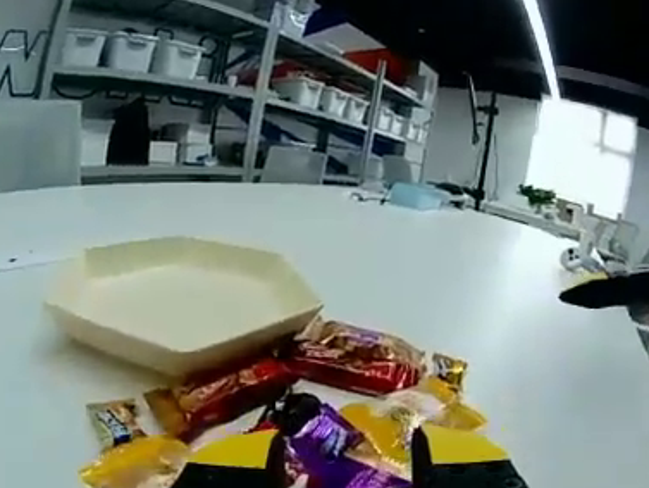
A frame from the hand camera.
**If you stretched a string from pixel <405, 468> straight to pixel <575, 142>, how long would it be? [cm] Number only.**
564.9

**Relative to pixel <405, 468>, how far back does pixel <475, 107> sit? [cm] Number only.**
162.1

**Pixel <582, 176> vs pixel <630, 278>: is the first one farther from the camera? (Y/N)**
Y.

**Which of pixel <567, 435> and pixel <575, 142> is at the greater distance from the camera?**
pixel <575, 142>

